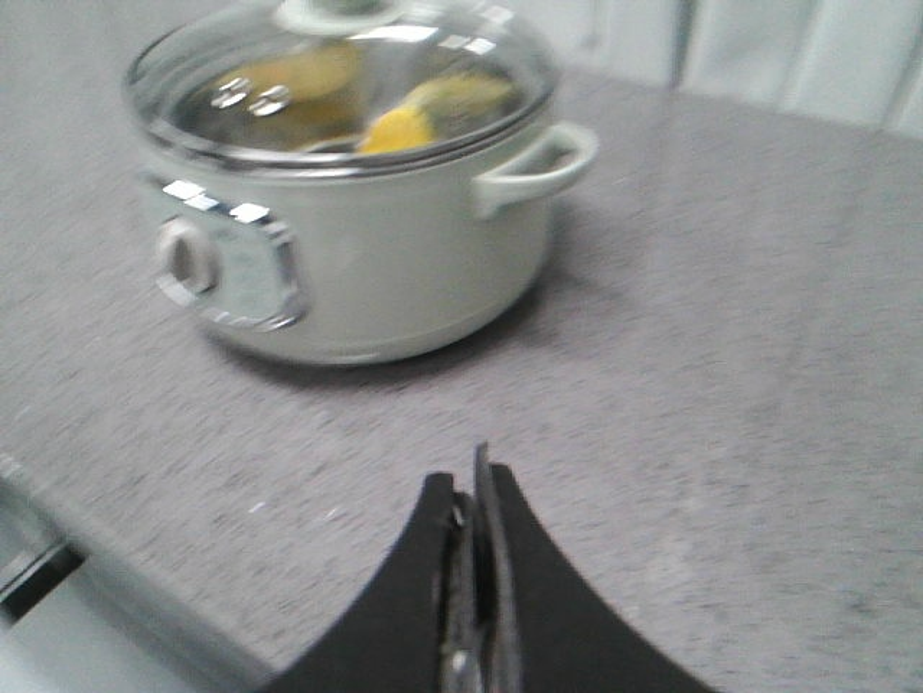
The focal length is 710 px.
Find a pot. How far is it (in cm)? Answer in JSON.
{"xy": [356, 159], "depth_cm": 32.7}
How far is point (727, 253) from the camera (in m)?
0.51
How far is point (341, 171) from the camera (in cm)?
32.5
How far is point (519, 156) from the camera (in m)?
0.37
